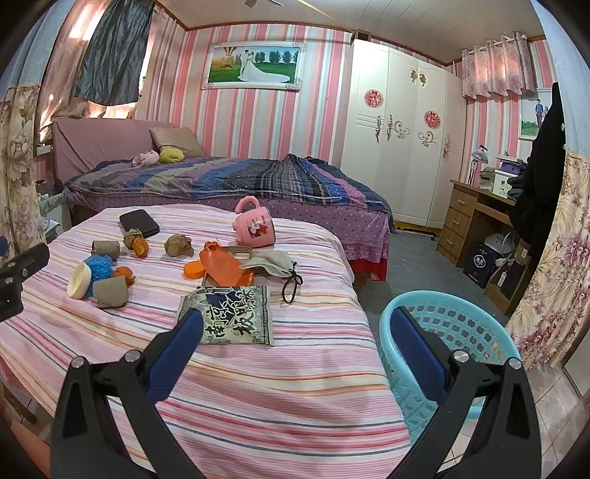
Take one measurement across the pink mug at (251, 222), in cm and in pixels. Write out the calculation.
Physical span ≈ 7.8 cm
Endpoints: (232, 227), (271, 218)
Span in the image = √((271 − 232)² + (227 − 218)²) = 40 px
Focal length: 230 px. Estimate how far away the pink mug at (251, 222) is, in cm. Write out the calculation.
Distance from the camera = focal length × physical span / span in the image = 230 × 7.8 / 40 = 44.9 cm
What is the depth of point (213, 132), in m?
2.671
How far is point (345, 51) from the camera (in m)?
2.207
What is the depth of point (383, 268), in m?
1.074
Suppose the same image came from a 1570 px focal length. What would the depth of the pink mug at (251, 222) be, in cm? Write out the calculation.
Distance from the camera = focal length × physical span / span in the image = 1570 × 7.8 / 40 = 306.1 cm
